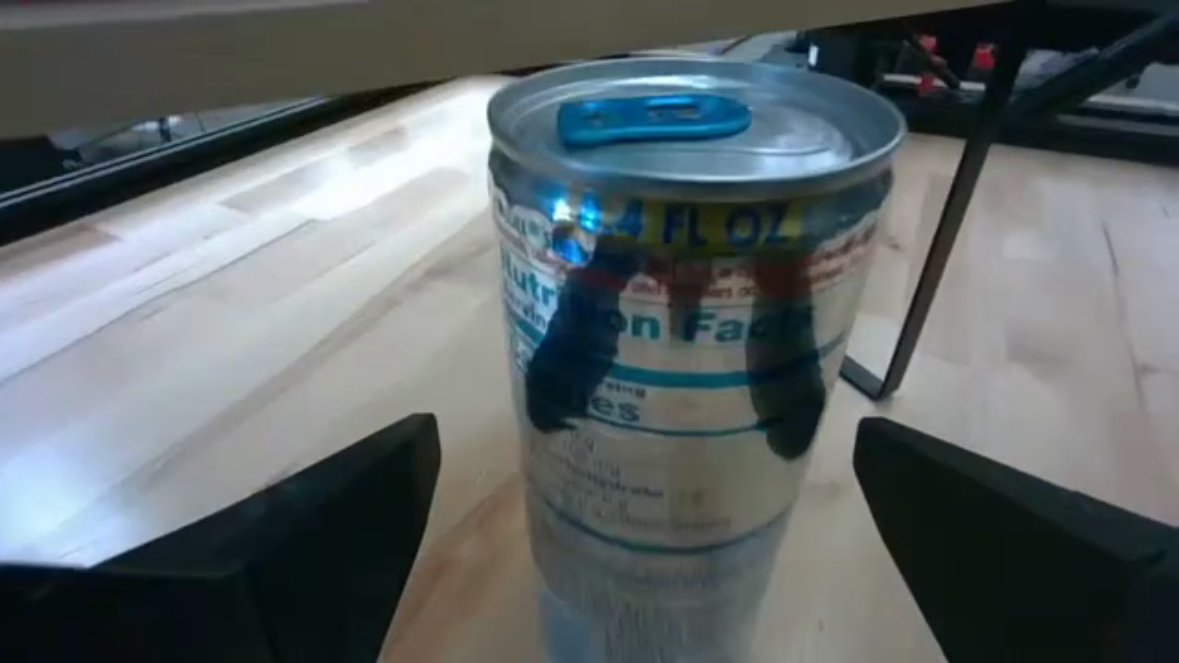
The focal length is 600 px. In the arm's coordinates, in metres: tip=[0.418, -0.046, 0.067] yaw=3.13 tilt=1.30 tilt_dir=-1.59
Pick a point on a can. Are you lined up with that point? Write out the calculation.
Can: pixel (691, 314)
Going straight down, the gripper lands at: (649, 440)
Gap right in the picture ≈ -0.001 m
Gap up in the picture ≈ -0.024 m, ignoring height (the point only appears above the landing spot because of the viewpoint)
Picture right, in the arm's axes = (cos(yaw), sin(yaw)) = (cos(3.13), sin(3.13)) = (-1.000, 0.012)
Picture up, in the arm's axes = (-sin(yaw), cos(yaw)) = (-0.012, -1.000)
Move = gap right * picture right + gap up * picture up = -0.001 * (-1.000, 0.012) + (-0.024) * (-0.012, -1.000) = (0.001, 0.024) m
Target = tip + move = (0.418, -0.046) + (0.001, 0.024) = (0.419, -0.022) m
Length of the move = sqrt(0.001^2 + 0.024^2) = 0.024 m
Lined up (within 0.02 m)? 0.024 >= 0.02, so no
